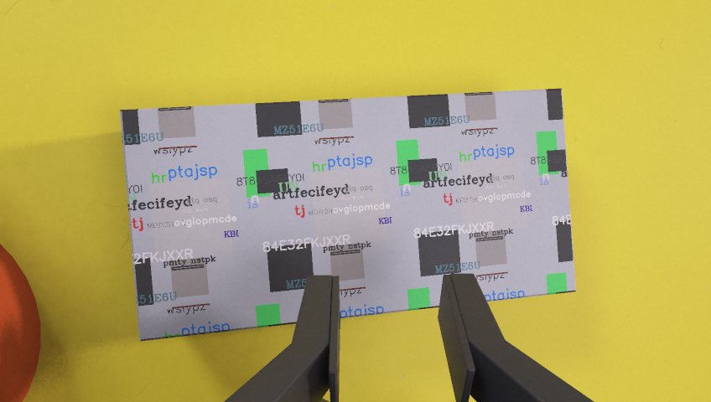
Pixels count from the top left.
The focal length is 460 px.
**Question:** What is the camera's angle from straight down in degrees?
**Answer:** 8°

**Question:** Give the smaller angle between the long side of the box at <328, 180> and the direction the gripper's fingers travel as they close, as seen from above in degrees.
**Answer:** 4°

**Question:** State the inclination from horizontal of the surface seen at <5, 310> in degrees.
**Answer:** 90°

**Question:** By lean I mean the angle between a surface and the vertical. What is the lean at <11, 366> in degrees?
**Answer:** 0°

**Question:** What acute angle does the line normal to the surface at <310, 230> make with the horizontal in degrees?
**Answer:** 90°

